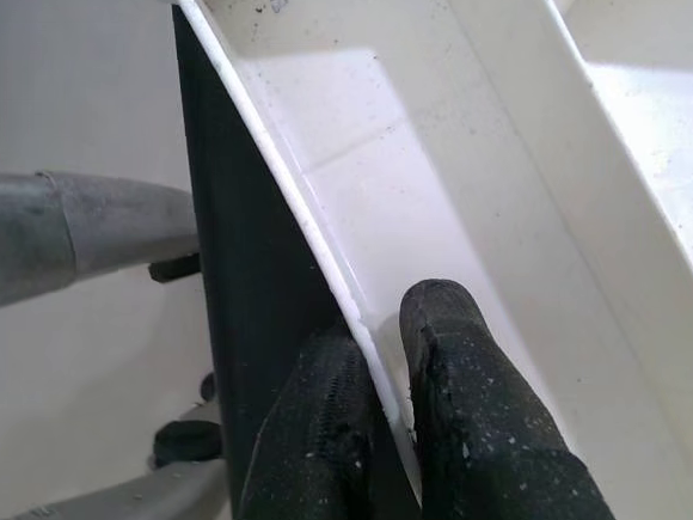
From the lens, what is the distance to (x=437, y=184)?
14.1 cm

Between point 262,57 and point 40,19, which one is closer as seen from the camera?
point 262,57

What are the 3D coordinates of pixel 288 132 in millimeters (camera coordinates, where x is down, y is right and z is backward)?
(-38, -17, -143)

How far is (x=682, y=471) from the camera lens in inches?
5.01

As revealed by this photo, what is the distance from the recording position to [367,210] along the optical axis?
0.139m

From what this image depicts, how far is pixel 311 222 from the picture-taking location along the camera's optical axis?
0.298ft

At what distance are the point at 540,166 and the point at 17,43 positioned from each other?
1.036 m

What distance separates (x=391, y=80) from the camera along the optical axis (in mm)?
146

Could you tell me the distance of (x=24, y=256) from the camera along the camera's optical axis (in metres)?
0.299

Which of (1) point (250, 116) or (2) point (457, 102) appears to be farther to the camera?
(2) point (457, 102)

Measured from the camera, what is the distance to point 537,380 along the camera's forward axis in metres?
0.131

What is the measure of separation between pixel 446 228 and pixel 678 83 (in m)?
0.100

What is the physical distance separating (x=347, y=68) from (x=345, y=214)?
0.045 metres

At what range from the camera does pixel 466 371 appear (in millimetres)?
65

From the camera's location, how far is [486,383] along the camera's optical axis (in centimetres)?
6.3

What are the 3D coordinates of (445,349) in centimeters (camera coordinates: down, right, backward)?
(1.3, 1.4, -6.9)

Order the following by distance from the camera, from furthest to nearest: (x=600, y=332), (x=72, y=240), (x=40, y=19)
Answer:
(x=40, y=19)
(x=72, y=240)
(x=600, y=332)

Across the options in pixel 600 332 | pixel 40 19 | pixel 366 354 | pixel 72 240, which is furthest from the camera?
pixel 40 19

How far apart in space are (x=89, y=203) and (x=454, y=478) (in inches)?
13.40

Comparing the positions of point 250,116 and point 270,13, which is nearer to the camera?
point 250,116

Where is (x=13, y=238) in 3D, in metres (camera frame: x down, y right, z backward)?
(-0.013, -0.199, -0.289)

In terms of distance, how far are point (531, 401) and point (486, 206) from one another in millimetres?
85
